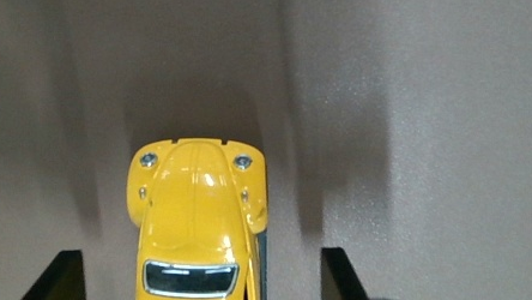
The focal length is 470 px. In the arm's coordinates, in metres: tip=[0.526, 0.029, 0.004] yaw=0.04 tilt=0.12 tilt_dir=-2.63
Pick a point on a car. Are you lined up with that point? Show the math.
Car: at (195, 280)
Going straight down, the gripper lands at: (203, 259)
Error right in the picture ~ 0.005 m
Error up in the picture ~ 0.014 m (measured parallel to the ground, though from here the point appears below the landing spot)
Picture right, in the arm's axes = (cos(yaw), sin(yaw)) = (cos(0.04), sin(0.04)) = (0.999, 0.040)
Picture up, in the arm's axes = (-sin(yaw), cos(yaw)) = (-0.040, 0.999)
Move = error right * picture right + error up * picture up = 0.005 * (0.999, 0.040) + 0.014 * (-0.040, 0.999) = (0.004, 0.014) m
New position = tip + move = (0.526, 0.029) + (0.004, 0.014) = (0.530, 0.043) m
Distance to move = sqrt(0.004**2 + 0.014**2) = 0.015 m
Lined up (within 0.02 m)? 0.015 < 0.02, so yes
